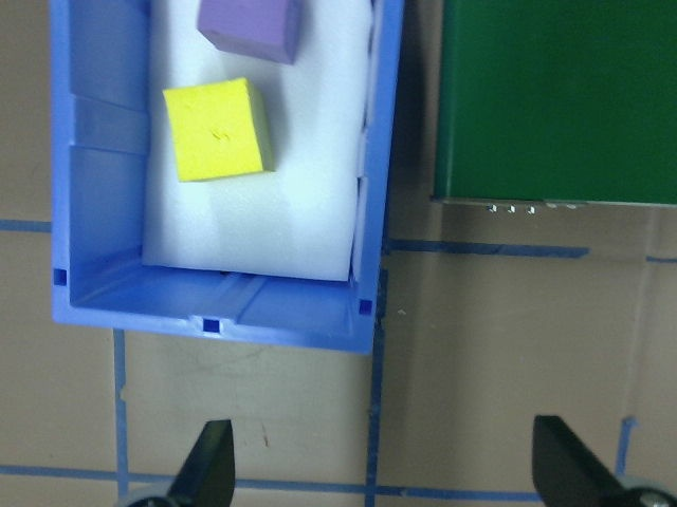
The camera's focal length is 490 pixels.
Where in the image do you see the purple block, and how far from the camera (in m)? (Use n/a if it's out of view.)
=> [249, 23], 0.333 meters
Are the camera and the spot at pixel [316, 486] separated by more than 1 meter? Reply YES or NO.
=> NO
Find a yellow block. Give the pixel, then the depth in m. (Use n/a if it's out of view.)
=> [217, 129], 0.338 meters
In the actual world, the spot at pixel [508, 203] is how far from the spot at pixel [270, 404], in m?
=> 0.280 meters
